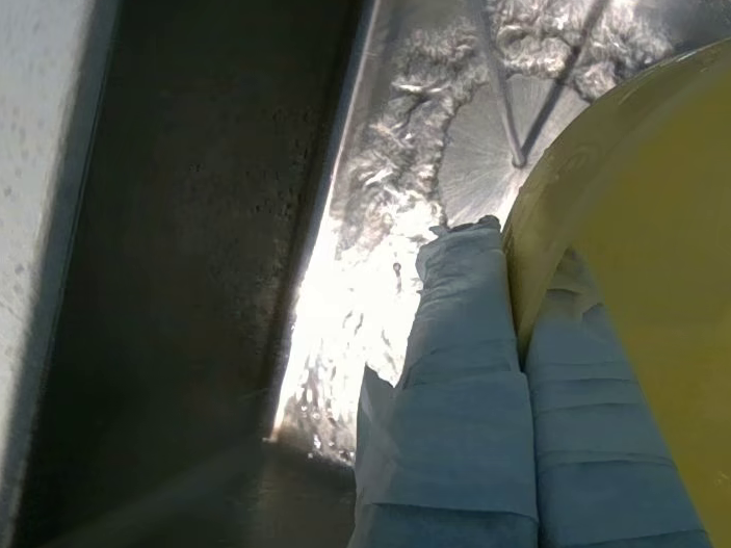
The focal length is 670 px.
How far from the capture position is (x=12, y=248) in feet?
0.90

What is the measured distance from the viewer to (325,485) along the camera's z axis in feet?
1.55

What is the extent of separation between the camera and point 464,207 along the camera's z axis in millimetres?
455

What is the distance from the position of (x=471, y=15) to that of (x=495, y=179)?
111mm

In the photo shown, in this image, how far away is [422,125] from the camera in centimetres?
45.8

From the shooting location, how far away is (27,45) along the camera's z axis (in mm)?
267

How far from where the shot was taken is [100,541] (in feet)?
1.12

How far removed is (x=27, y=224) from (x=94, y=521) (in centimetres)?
15.7

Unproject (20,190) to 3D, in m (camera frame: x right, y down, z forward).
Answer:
(-0.131, -0.032, 0.273)

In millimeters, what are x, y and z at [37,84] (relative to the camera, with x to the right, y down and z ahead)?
(-122, -71, 268)

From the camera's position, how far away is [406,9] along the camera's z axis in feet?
1.49

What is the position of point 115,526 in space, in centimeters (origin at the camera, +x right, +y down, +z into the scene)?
(-12.6, 12.8, 35.4)

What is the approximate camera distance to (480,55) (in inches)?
17.52

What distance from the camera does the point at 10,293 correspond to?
277 mm

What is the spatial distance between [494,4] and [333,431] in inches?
12.39
